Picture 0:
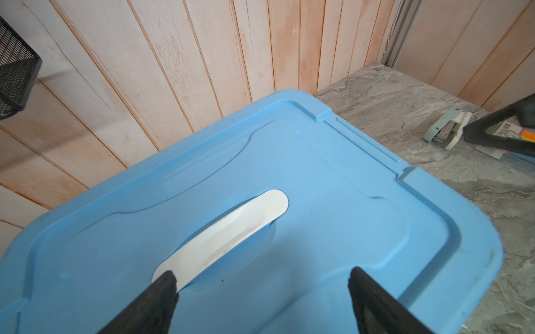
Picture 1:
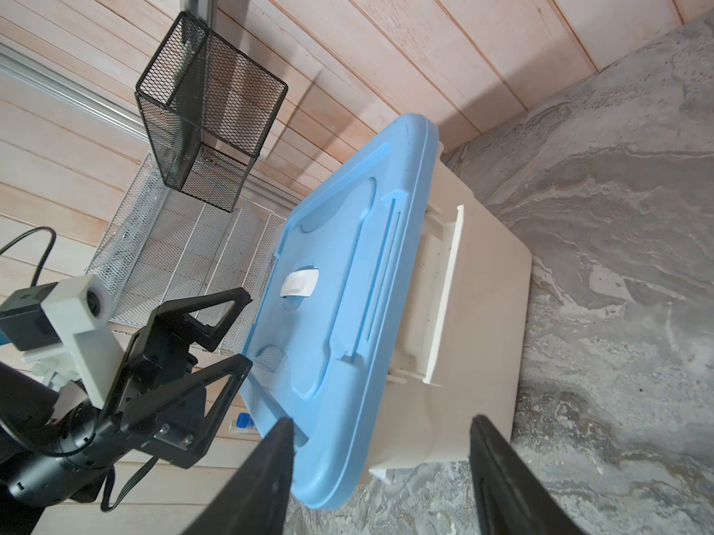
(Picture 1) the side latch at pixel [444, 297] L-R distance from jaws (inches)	1.4 right
